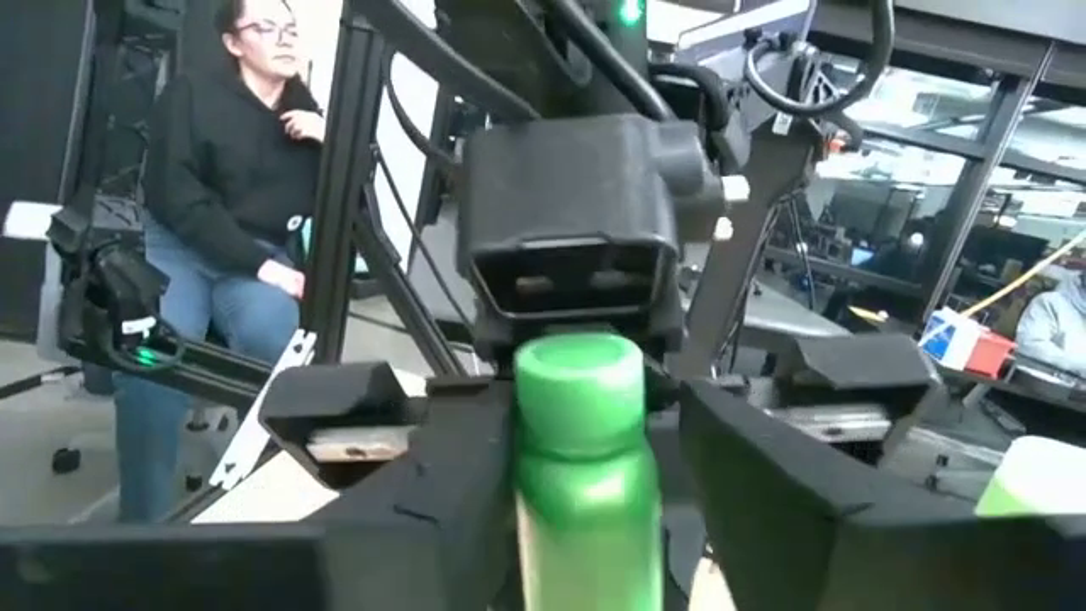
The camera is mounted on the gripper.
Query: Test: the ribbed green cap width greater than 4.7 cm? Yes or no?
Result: no
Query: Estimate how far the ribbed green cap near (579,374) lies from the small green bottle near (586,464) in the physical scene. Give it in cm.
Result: 1.6
